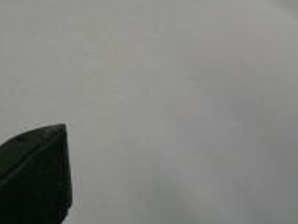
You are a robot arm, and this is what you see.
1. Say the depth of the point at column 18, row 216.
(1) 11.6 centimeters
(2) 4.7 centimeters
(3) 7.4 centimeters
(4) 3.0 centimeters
3
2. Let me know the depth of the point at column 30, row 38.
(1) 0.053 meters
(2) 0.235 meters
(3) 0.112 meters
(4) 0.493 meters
2
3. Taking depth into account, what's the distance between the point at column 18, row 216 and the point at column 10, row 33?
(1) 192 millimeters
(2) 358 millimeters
1
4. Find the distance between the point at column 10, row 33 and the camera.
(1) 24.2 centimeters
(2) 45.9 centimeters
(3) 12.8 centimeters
1
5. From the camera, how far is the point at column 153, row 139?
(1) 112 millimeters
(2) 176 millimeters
2
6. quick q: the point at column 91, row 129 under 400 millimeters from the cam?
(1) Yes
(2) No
1
